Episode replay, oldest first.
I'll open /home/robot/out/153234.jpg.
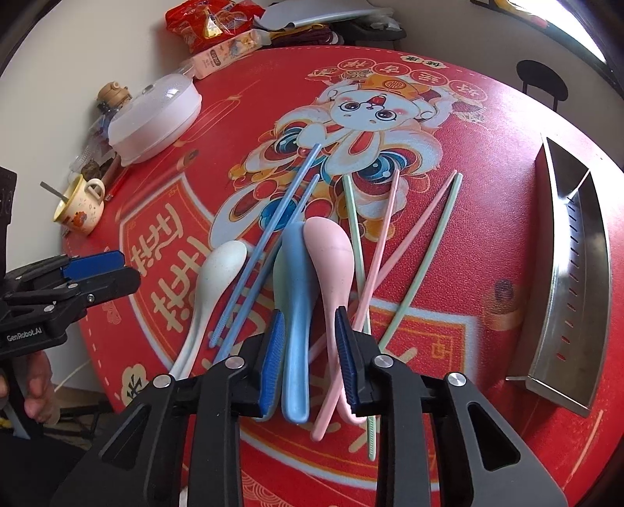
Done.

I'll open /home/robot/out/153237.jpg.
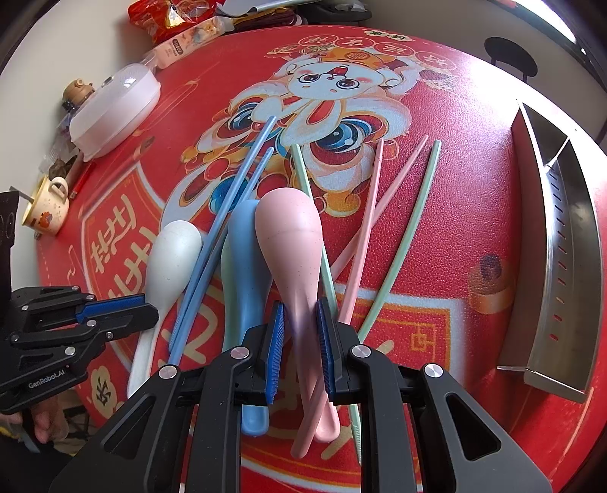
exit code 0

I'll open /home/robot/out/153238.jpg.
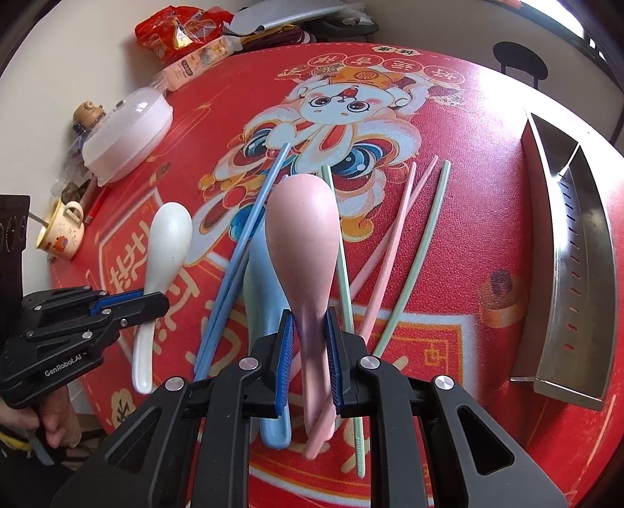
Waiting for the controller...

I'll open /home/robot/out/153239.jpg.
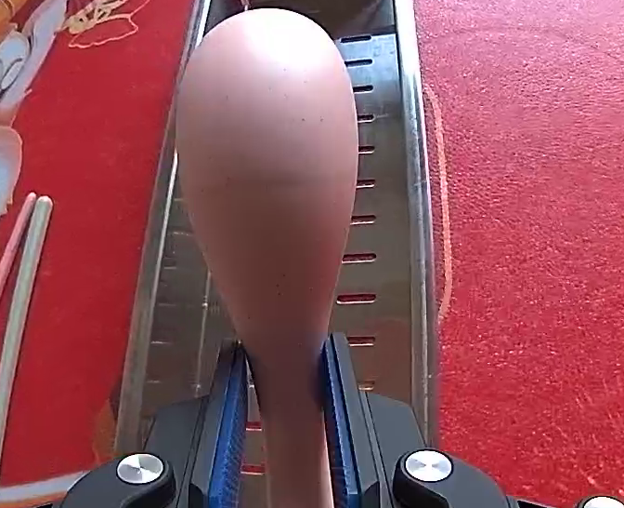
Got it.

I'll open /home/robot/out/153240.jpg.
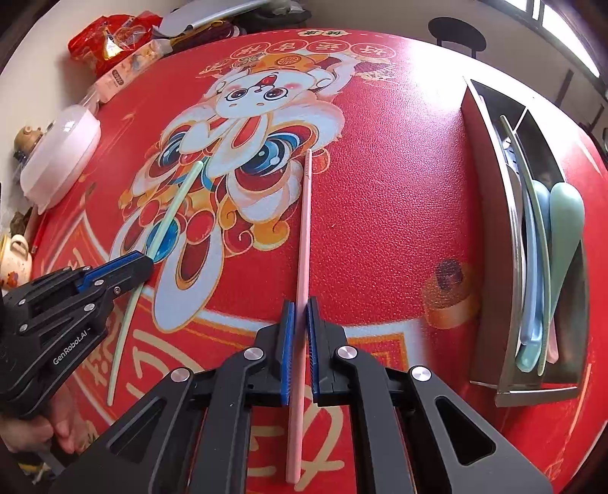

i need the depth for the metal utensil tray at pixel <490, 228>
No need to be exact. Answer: About 0.12 m
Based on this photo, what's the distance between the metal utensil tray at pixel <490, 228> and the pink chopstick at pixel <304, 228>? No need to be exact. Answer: About 0.13 m
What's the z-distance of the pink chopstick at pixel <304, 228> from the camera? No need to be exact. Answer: About 0.15 m
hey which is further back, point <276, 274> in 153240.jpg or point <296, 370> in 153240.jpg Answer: Point <276, 274> in 153240.jpg
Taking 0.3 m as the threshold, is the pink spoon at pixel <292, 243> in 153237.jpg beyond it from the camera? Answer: No
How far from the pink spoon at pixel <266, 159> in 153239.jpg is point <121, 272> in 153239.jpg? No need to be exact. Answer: About 0.16 m
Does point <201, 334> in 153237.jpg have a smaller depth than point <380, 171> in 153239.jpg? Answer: Yes
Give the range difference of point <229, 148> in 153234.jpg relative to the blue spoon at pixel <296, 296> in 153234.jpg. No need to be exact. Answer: About 0.13 m
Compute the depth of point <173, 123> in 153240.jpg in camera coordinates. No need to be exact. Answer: About 0.23 m
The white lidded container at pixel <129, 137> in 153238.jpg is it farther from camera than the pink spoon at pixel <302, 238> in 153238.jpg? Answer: Yes
